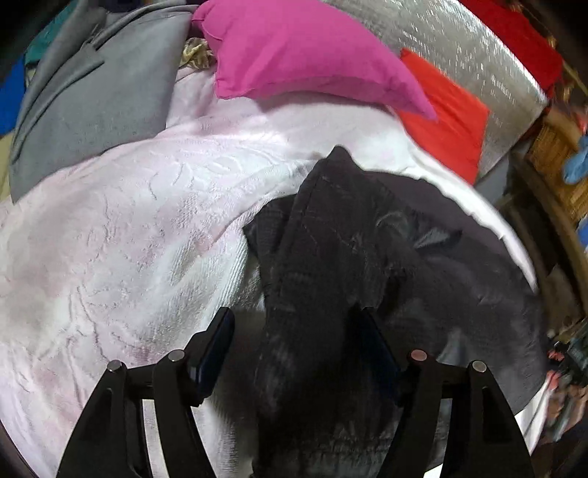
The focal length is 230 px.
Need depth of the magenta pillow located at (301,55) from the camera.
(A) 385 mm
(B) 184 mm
B
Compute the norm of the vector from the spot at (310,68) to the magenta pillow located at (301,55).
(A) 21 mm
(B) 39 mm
A
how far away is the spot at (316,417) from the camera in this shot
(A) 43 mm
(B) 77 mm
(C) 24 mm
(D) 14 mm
B
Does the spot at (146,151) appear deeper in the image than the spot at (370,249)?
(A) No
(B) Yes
B
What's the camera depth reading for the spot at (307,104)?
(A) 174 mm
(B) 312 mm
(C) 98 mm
B
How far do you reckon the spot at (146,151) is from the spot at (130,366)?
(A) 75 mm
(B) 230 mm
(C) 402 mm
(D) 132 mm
B
